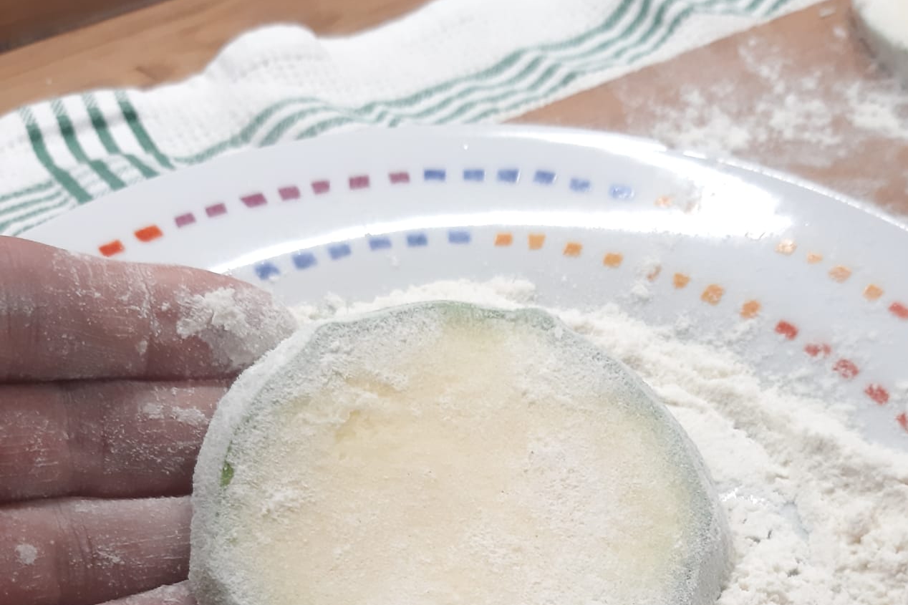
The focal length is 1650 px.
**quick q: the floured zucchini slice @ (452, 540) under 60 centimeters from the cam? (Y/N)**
Y.

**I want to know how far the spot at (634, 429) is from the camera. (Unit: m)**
Approximately 0.281 meters.

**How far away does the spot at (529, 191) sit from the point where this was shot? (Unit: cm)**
About 33.3 centimeters from the camera.

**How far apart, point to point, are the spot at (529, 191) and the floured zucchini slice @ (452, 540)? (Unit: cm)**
About 9.7 centimeters, straight-line.

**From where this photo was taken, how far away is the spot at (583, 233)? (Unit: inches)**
Depth: 12.9 inches.

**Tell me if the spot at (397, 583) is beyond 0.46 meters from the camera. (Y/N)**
N.

